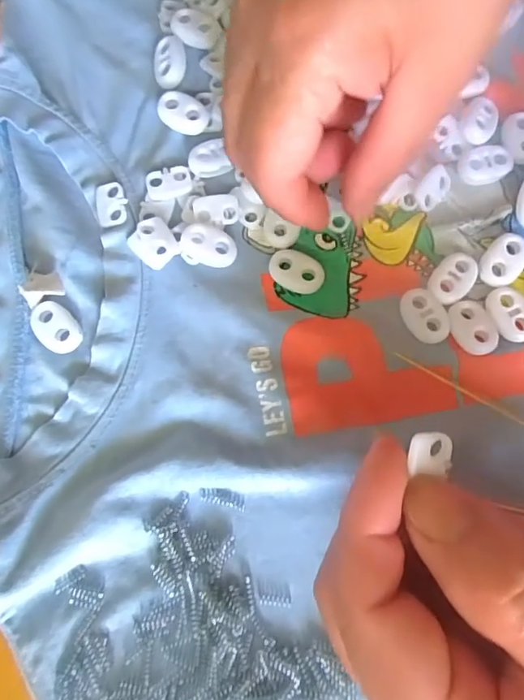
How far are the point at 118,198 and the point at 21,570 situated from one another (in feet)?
0.466

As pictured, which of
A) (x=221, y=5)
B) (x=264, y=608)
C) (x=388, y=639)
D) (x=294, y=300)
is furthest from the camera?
(x=221, y=5)

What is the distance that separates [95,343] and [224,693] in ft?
0.423

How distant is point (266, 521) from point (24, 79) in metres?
0.206

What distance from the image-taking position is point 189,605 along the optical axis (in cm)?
16.6

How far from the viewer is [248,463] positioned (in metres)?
0.172

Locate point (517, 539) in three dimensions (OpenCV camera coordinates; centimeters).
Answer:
(5.6, 4.1, 10.5)

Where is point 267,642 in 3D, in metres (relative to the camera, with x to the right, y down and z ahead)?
(0.002, 0.099, 0.164)

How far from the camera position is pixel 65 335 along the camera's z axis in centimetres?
18.7

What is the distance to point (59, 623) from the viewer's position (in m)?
0.165

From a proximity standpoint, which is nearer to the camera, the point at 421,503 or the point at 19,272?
the point at 421,503

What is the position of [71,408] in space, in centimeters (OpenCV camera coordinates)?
(-7.2, 2.2, 18.3)

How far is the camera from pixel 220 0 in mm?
215

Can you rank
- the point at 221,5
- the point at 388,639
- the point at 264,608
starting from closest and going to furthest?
the point at 388,639 < the point at 264,608 < the point at 221,5

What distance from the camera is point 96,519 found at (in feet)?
0.544

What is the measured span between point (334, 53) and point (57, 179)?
0.131 meters

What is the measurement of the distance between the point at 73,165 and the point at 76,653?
18.6 cm

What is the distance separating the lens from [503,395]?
0.180 meters

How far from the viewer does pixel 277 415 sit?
18.2cm

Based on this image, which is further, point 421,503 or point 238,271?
point 238,271

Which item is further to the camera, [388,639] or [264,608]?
[264,608]

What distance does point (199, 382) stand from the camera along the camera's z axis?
183mm

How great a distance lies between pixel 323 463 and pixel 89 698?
111mm
